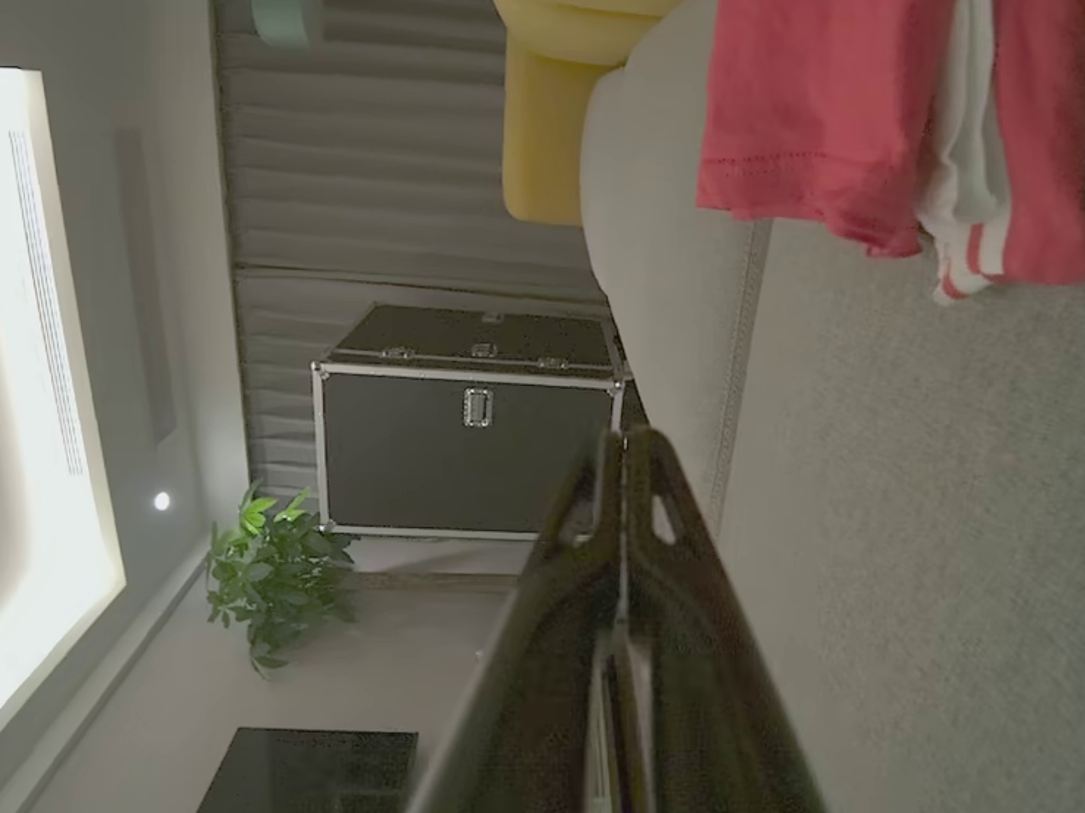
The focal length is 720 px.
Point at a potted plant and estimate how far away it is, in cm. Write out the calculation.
Location: (279, 574)
Opposite edges: (232, 528), (321, 626)
Apparent size = sqrt((321 - 232)^2 + (626 - 528)^2) = 132 px
Actual size: about 60.3 cm
Depth = focal length * actual size / apparent size = 720 * 60.3 / 132 = 328.9 cm
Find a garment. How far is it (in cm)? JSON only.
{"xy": [866, 28], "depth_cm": 17.5}
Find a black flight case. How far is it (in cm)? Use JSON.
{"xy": [472, 442], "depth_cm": 279.4}
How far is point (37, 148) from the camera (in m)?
2.577
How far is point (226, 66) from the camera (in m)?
3.262
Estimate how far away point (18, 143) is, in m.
2.576
